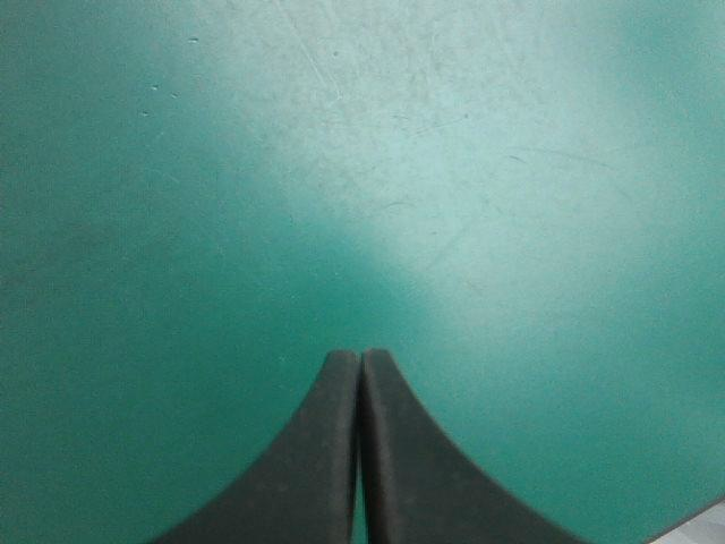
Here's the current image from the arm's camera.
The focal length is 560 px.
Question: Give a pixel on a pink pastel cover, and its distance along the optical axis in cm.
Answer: No pink pastel cover in view.

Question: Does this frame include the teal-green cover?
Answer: Yep.

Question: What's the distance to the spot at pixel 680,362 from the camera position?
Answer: Approx. 27.3 centimeters.

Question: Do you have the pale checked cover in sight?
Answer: Nope.

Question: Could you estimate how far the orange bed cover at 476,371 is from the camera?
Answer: No orange bed cover visible.

